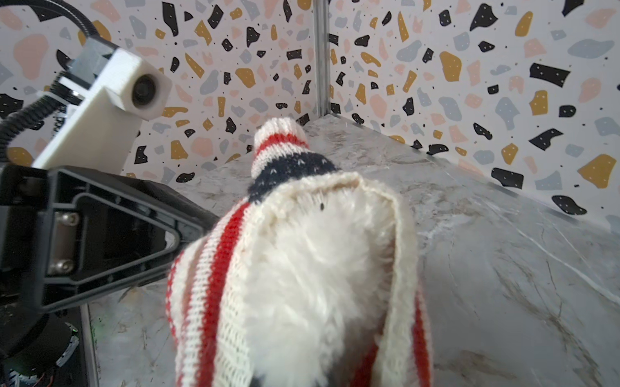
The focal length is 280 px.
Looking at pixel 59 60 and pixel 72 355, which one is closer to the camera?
pixel 72 355

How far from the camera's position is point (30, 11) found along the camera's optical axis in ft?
1.380

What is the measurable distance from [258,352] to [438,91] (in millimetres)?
670

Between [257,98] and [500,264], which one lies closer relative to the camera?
[500,264]

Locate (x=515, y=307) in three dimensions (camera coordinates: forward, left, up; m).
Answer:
(0.397, -0.274, -0.143)

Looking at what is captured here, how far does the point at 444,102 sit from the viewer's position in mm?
621

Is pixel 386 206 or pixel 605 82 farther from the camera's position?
pixel 605 82

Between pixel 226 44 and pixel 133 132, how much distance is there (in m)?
0.559

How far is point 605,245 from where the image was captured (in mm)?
465

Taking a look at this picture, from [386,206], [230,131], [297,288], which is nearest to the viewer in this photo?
[297,288]

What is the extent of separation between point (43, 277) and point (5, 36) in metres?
0.552

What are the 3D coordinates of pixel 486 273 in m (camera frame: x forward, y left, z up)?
(0.436, -0.261, -0.111)

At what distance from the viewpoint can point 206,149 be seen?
28.36 inches

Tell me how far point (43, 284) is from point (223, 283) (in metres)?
0.100

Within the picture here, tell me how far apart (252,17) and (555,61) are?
60.4cm

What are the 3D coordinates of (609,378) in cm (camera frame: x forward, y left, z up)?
(33.6, -32.9, -19.1)

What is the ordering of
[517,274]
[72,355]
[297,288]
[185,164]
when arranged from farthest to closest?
[185,164], [517,274], [72,355], [297,288]

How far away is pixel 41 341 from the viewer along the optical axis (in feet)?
1.072

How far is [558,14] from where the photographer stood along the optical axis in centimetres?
43.8

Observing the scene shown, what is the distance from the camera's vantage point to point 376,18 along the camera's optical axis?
651 mm

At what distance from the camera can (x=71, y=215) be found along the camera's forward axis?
0.428 ft

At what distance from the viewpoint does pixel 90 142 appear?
159 millimetres

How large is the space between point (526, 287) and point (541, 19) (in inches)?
15.34
